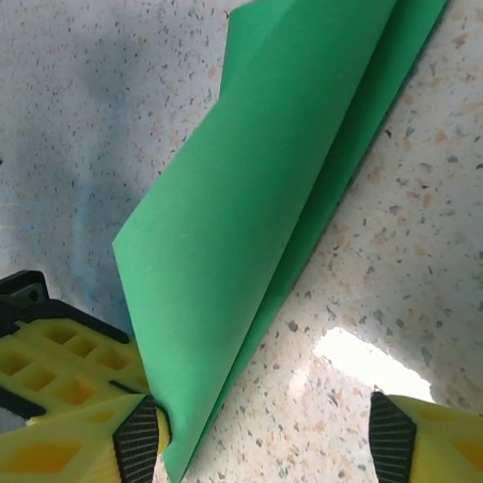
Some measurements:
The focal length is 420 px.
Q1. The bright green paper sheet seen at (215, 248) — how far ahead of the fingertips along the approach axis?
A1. 2.4cm

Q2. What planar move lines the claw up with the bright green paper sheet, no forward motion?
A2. left 1.2cm, up 3.0cm

